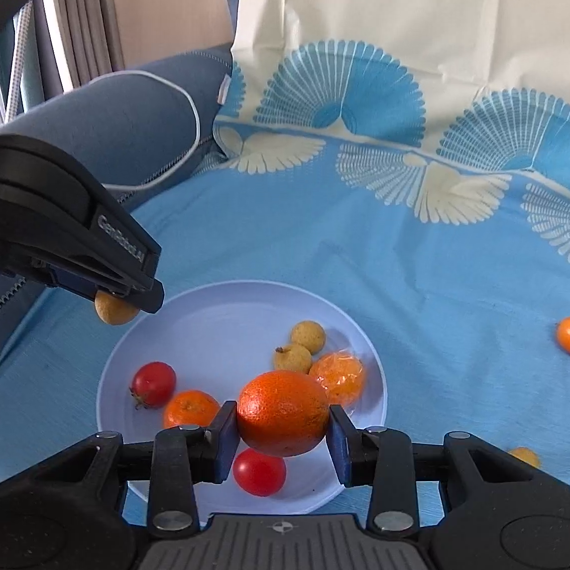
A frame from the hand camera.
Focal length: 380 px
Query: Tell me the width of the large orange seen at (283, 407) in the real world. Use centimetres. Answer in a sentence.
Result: A gripper closing on the large orange seen at (283, 407) needs an opening of about 3.0 centimetres.
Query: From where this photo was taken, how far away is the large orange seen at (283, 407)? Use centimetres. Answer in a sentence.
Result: The large orange seen at (283, 407) sits 11.5 centimetres from the camera.
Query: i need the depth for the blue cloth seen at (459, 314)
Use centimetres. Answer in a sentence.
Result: In this image, the depth of the blue cloth seen at (459, 314) is roughly 30.5 centimetres.
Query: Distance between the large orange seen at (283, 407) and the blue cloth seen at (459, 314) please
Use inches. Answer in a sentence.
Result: The blue cloth seen at (459, 314) lies at a distance from the large orange seen at (283, 407) of about 9.7 inches.
